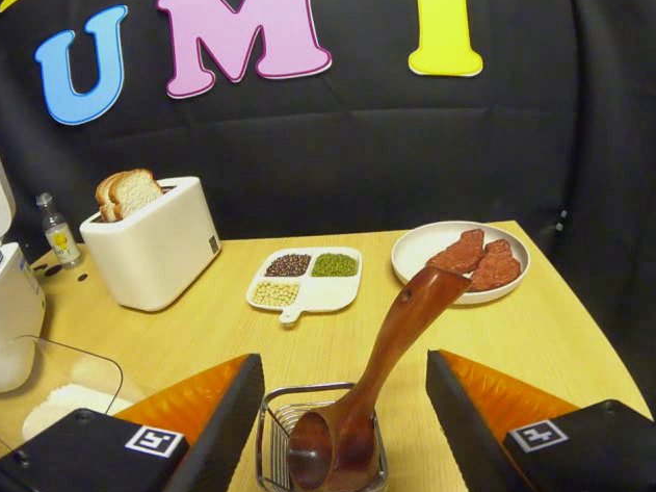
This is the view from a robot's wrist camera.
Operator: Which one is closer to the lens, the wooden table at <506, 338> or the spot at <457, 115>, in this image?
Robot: The wooden table at <506, 338>, by the look of it.
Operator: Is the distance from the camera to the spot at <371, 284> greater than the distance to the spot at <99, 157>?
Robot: no
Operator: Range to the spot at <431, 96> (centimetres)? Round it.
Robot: Estimated at 58 cm.
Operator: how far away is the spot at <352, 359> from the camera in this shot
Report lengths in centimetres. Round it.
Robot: Roughly 34 cm from the viewpoint.
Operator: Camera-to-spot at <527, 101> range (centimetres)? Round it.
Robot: Around 56 cm.
